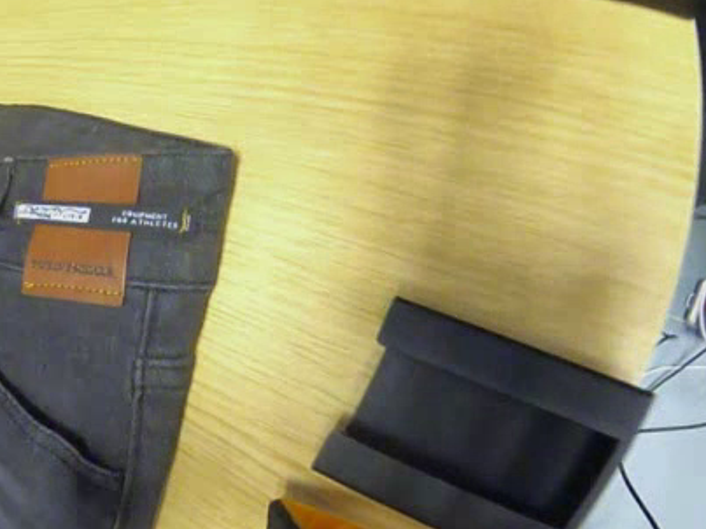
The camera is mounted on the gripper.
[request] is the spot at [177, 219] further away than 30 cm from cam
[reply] no
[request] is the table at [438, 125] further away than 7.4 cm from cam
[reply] yes
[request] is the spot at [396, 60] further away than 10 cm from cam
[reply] yes
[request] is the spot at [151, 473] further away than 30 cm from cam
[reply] no
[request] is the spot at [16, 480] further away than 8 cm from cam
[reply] yes
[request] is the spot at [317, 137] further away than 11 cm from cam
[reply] yes
